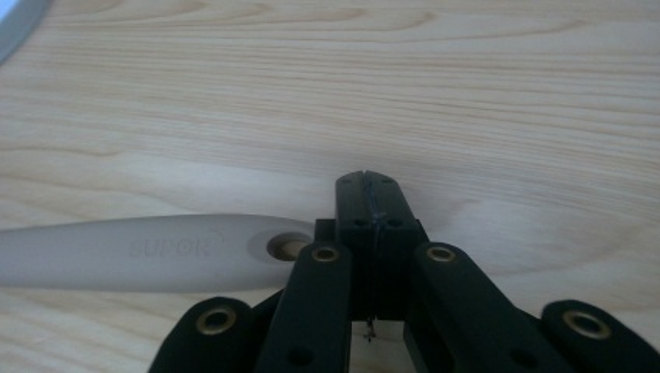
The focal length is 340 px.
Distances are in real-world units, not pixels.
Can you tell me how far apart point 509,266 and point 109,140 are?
0.518 ft

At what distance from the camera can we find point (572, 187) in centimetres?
11.5

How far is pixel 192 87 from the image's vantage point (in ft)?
0.493

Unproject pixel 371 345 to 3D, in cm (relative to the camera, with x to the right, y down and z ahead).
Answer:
(1.0, 3.8, 7.9)

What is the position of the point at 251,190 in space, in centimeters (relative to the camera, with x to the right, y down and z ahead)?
(-2.9, 0.2, 12.4)

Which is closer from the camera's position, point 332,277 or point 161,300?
point 332,277

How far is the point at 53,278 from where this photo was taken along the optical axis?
114 mm

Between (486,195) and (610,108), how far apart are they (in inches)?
2.51

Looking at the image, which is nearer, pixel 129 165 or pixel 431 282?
pixel 431 282

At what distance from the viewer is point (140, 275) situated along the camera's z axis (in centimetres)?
11.0

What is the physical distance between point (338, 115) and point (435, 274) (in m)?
0.085

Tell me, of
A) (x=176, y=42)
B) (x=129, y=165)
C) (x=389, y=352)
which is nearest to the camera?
(x=389, y=352)

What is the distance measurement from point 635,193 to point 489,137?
0.161 ft

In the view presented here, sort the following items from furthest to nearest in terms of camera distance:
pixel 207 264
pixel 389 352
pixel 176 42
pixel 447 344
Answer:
pixel 176 42, pixel 207 264, pixel 389 352, pixel 447 344

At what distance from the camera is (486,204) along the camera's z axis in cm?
11.4

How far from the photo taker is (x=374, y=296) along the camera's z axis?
80mm

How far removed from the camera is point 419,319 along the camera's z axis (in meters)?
0.073

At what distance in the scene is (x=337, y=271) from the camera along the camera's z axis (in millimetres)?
68

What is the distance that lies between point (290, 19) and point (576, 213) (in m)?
0.147

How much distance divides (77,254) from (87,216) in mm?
15

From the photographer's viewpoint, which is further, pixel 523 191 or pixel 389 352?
pixel 523 191

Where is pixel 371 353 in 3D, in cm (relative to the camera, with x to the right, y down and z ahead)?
(1.0, 4.0, 8.0)

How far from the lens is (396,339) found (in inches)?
3.13
